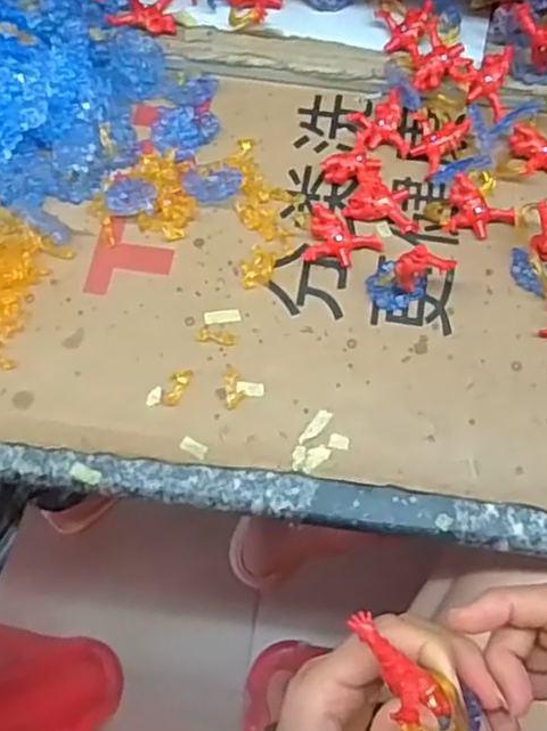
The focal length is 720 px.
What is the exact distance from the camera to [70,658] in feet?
3.382

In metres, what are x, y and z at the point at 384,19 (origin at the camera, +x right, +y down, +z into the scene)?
(0.078, -0.242, 0.491)

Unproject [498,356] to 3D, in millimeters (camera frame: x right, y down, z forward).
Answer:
(137, -6, 427)

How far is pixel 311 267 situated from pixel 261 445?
118mm

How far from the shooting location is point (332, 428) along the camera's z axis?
1.364 feet

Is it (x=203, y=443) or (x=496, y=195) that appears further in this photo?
(x=496, y=195)

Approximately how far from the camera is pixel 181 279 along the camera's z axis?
0.453 metres

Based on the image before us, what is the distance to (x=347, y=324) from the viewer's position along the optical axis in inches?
17.20

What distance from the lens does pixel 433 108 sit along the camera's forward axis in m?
0.482

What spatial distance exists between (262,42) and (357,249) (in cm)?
16.9

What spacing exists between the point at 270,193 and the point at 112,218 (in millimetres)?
103

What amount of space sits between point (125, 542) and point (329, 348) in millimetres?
744

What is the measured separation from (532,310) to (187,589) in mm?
794

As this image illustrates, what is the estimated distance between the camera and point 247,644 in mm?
1069

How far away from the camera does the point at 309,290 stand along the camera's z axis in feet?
1.468

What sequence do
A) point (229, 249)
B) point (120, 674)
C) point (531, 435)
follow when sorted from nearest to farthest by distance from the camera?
point (531, 435)
point (229, 249)
point (120, 674)

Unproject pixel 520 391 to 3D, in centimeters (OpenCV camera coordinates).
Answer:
(14.7, 1.5, 42.0)

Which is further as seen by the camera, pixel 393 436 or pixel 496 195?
pixel 496 195

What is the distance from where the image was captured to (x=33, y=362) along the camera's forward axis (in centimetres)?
43.6

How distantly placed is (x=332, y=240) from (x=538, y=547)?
0.217 m

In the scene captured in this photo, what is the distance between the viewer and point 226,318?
44.0cm

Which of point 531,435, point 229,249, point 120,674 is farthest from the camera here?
point 120,674

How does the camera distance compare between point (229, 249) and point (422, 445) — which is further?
point (229, 249)
